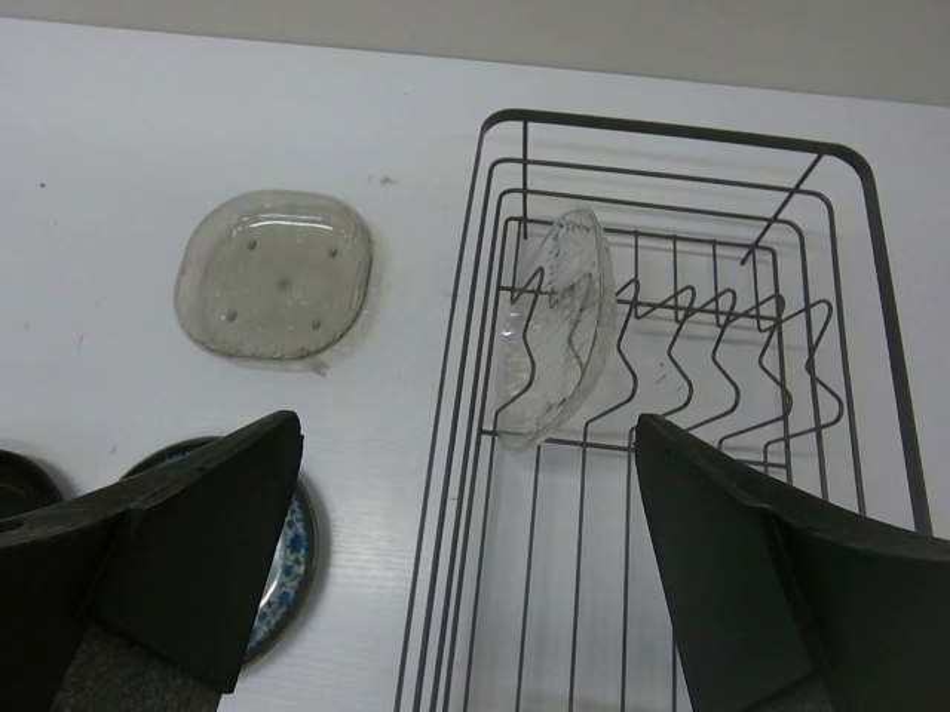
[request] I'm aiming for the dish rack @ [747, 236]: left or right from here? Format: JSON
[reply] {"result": "right"}
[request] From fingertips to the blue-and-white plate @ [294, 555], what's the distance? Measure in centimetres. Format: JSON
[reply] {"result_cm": 27.9}
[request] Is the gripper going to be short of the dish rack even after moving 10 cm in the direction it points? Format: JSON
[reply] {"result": true}
